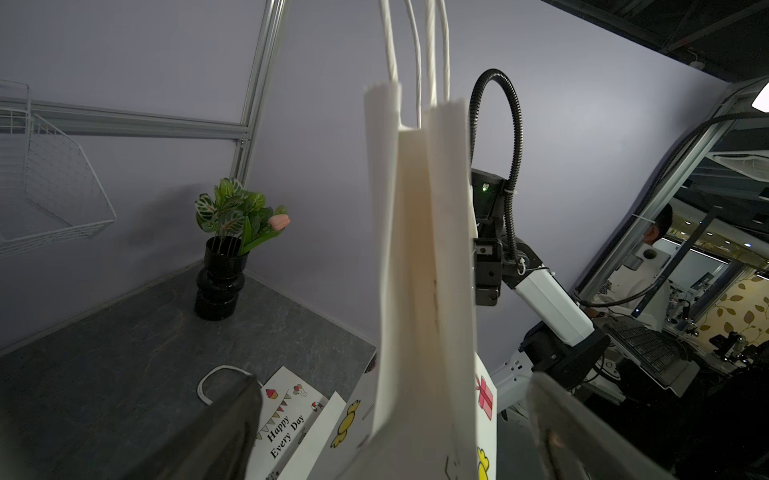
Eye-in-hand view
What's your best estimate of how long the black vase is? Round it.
20 centimetres.
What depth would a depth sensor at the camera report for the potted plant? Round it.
62 centimetres.
